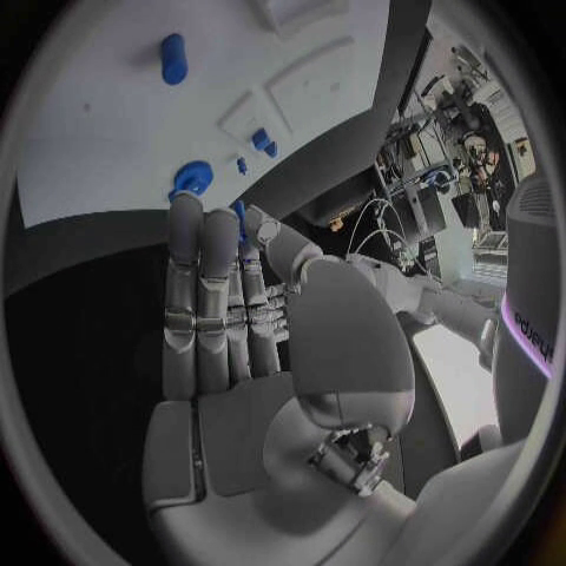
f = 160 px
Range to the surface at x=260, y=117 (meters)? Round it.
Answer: Close to 0.16m.
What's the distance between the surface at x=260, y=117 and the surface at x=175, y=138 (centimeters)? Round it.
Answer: They're about 11cm apart.
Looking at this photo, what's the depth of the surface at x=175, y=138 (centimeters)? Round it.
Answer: Close to 13cm.
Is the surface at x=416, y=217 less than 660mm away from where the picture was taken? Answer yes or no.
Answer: No
